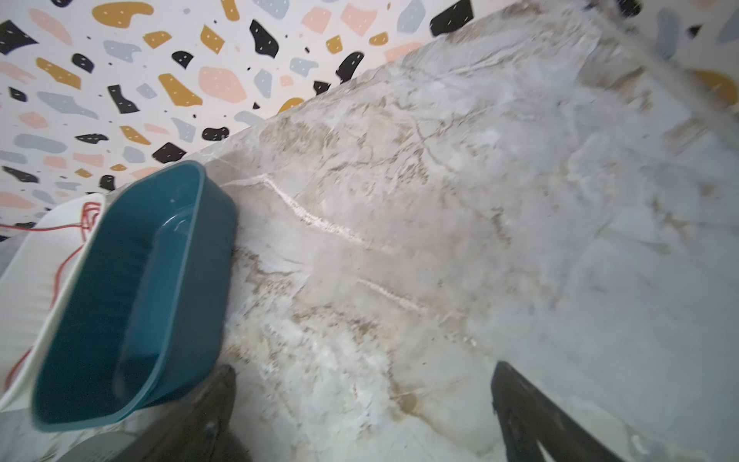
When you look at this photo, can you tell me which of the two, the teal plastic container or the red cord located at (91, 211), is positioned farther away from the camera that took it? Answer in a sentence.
The red cord is the farther one.

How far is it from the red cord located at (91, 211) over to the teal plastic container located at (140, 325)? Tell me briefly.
Straight line: 19.8 cm.

